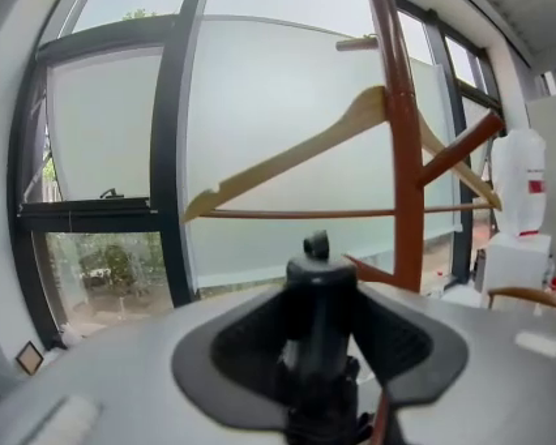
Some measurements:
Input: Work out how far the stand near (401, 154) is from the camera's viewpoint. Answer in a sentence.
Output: The depth at the stand near (401, 154) is 16.0 centimetres.
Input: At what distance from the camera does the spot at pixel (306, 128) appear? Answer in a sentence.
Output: In this image, the depth of the spot at pixel (306, 128) is roughly 83.5 centimetres.
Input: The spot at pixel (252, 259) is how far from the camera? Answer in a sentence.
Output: The spot at pixel (252, 259) is at a depth of 88.8 centimetres.
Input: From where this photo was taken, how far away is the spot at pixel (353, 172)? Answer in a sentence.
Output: The spot at pixel (353, 172) sits 89.9 centimetres from the camera.
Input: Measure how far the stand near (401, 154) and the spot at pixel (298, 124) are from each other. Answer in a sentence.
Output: Between the stand near (401, 154) and the spot at pixel (298, 124), the distance is 77.1 centimetres.
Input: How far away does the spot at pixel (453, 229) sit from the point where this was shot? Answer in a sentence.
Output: Seen from the camera, the spot at pixel (453, 229) lies at a depth of 106.4 centimetres.
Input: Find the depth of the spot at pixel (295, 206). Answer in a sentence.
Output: The z-distance from the camera to the spot at pixel (295, 206) is 88.2 centimetres.
